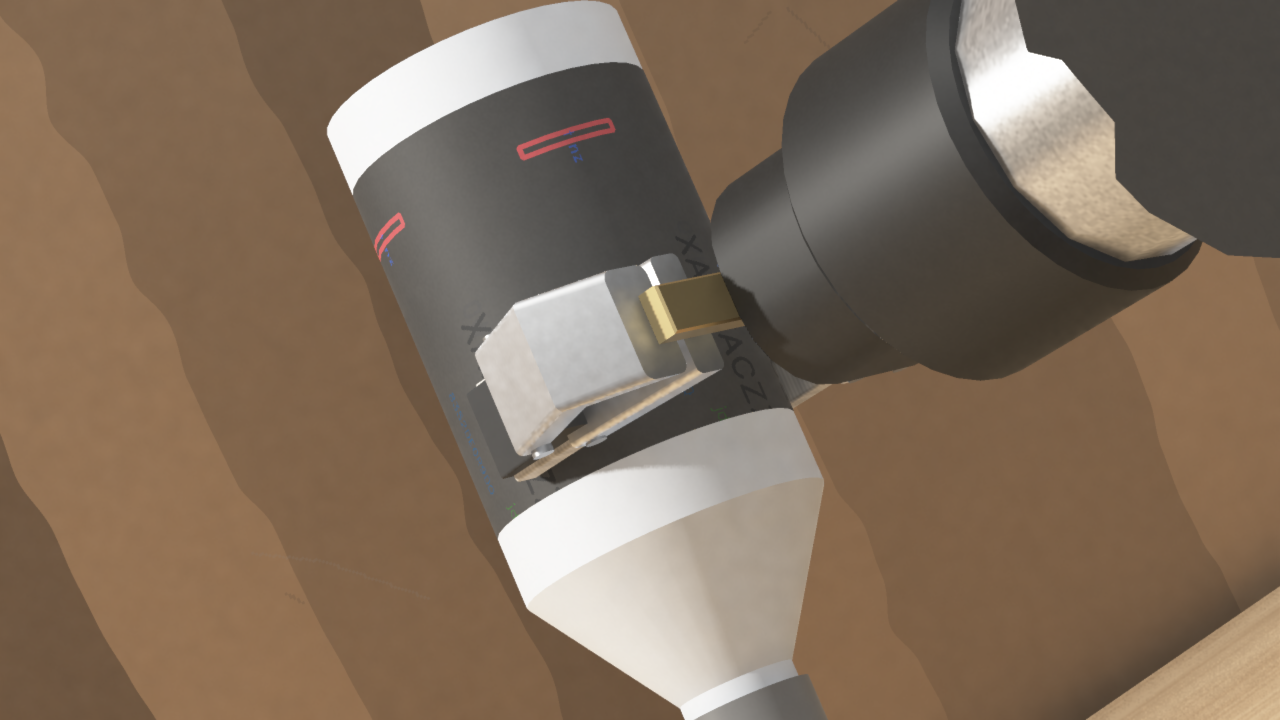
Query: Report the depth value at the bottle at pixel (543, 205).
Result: 30.1 inches
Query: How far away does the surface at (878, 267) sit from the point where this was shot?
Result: 27.1 inches
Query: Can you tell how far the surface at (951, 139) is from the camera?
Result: 26.3 inches
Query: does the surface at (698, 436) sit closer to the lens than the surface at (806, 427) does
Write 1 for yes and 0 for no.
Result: 1
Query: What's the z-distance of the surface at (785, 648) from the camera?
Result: 30.5 inches
